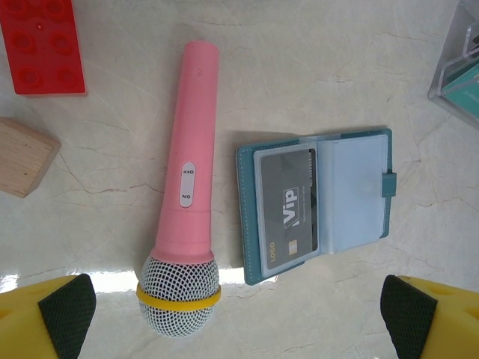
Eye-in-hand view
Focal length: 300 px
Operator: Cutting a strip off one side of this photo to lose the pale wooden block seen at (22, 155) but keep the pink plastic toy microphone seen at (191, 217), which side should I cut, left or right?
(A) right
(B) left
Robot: B
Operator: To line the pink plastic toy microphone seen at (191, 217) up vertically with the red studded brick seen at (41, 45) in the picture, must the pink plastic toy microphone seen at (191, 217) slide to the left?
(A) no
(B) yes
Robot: B
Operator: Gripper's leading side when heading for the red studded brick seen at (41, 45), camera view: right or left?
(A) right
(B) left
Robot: B
